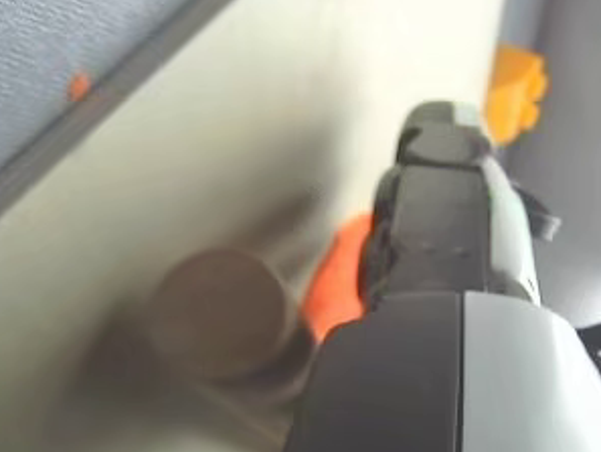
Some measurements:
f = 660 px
Tell which is farther away: the spot at pixel (527,104) or the spot at pixel (549,126).
spot at pixel (549,126)
What's the as-the-crow-flies distance from the spot at pixel (452,65) to the spot at pixel (444,179) (mm)?
130
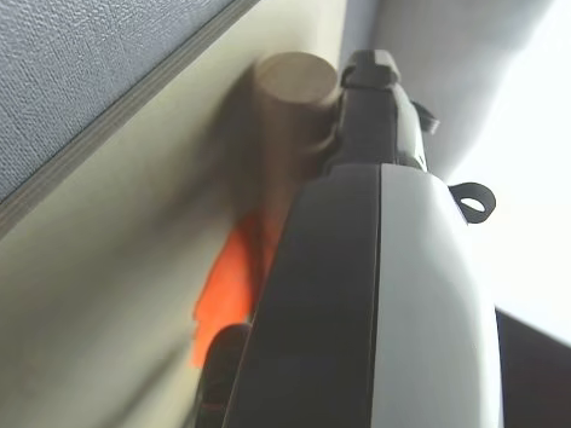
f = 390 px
Tell which is farther away: the spot at pixel (252,238) or the spot at pixel (157,346).
spot at pixel (252,238)
What's the as-the-crow-flies distance from the spot at pixel (459,105) to the spot at pixel (252,238) (mm)?
204
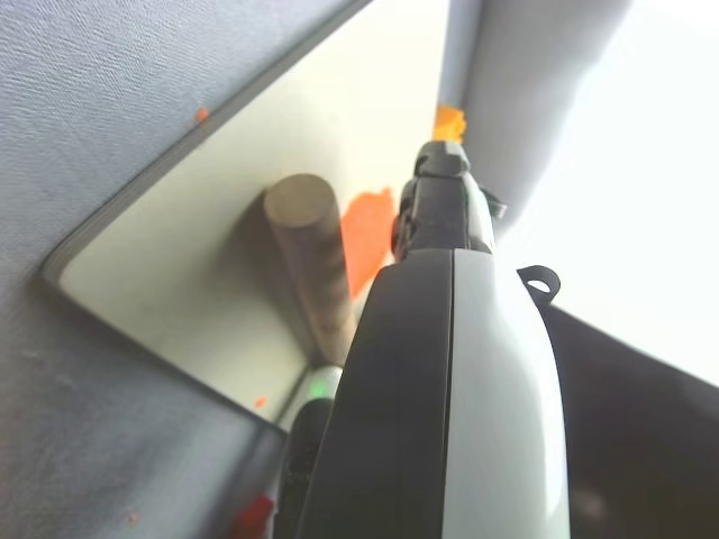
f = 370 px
Tell which is farther away: the spot at pixel (615,293) or the spot at pixel (260,458).
spot at pixel (615,293)
What's the as-the-crow-flies distance from the spot at pixel (42,168) to the spot at pixel (362,32) (mm)?
121
